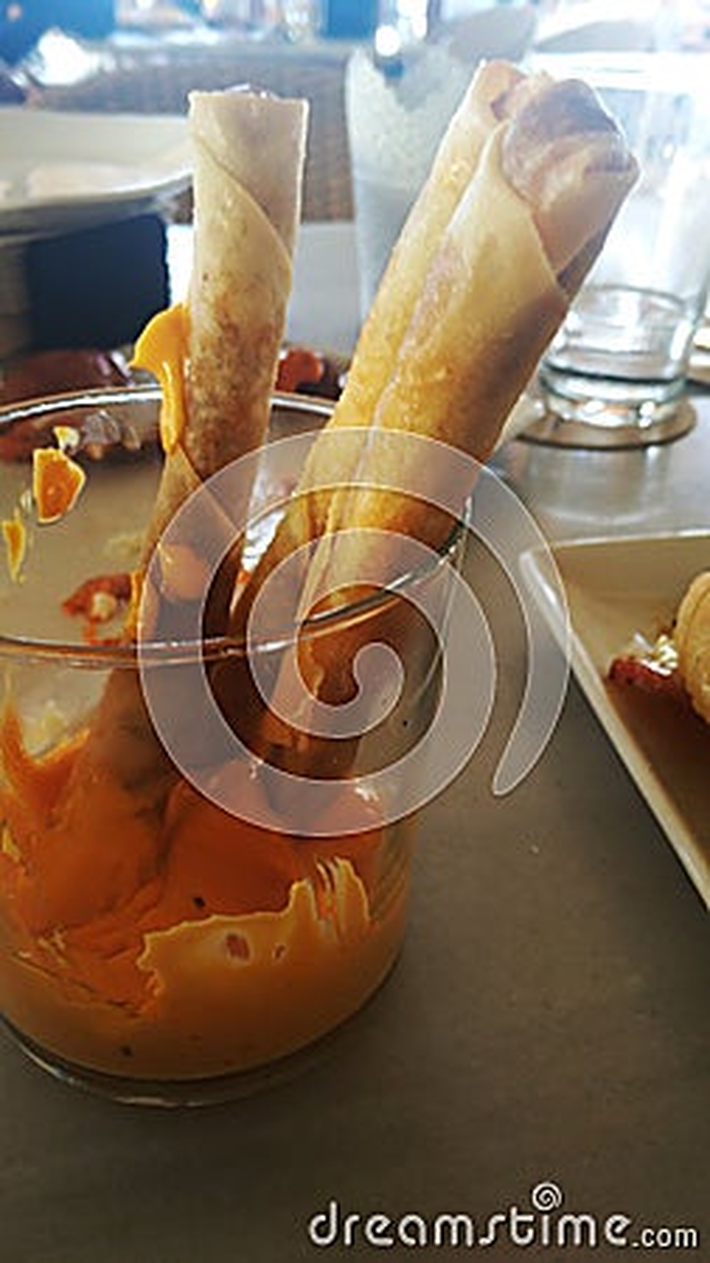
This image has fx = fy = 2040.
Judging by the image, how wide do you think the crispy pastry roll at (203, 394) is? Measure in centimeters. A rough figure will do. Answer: 2 cm
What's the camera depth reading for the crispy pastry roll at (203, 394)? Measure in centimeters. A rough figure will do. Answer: 31 cm
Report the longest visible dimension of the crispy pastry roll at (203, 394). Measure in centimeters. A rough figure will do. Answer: 12 cm
